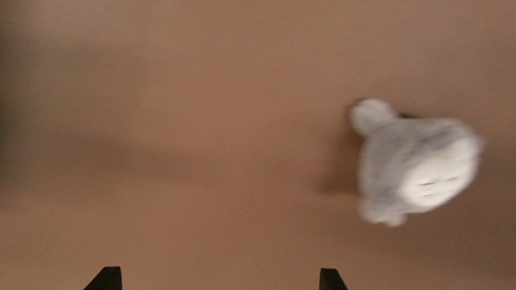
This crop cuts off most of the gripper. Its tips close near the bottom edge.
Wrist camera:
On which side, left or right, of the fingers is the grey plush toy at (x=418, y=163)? right
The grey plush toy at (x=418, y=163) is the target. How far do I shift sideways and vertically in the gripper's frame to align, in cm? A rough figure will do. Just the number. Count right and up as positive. 15, 5
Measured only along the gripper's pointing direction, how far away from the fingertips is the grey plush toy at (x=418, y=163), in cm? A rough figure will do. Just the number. 10
